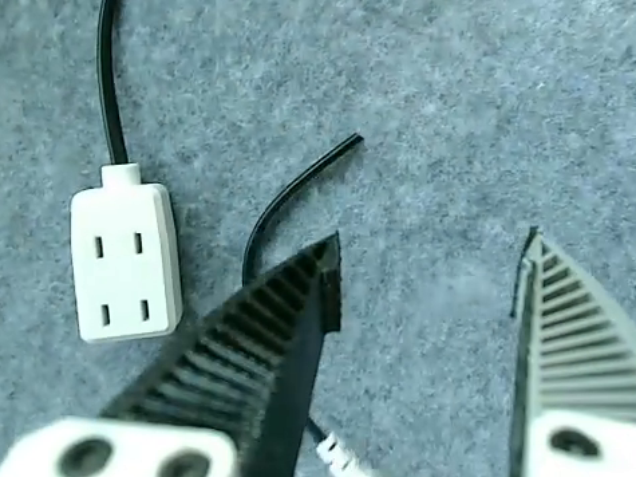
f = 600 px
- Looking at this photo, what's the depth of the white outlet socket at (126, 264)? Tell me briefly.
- That's 19.3 cm.
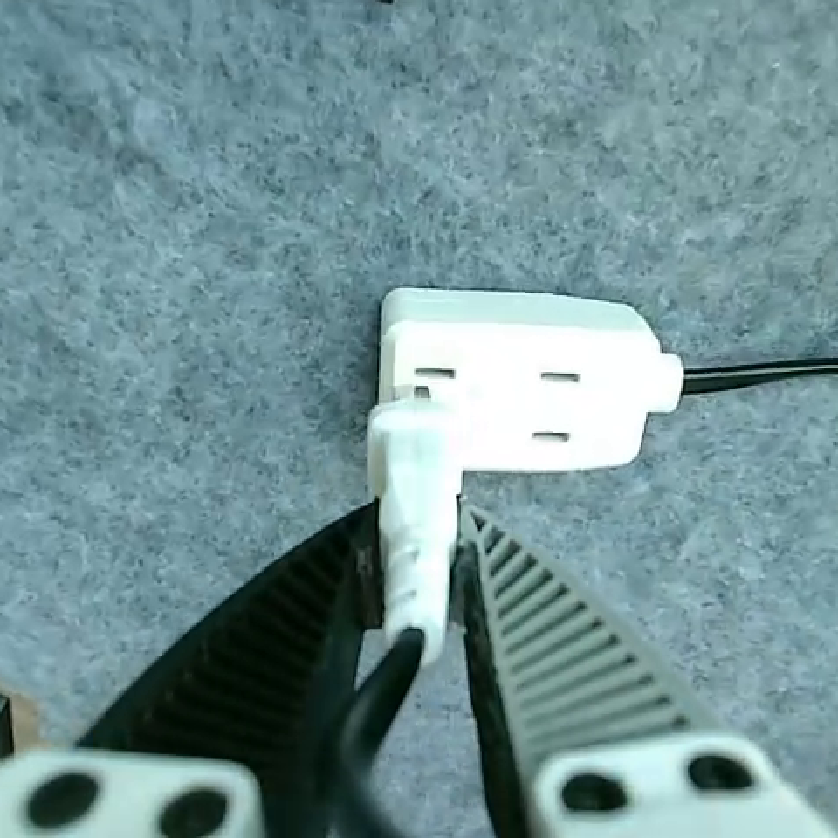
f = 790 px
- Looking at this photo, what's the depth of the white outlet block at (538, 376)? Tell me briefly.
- That's 13.7 cm.
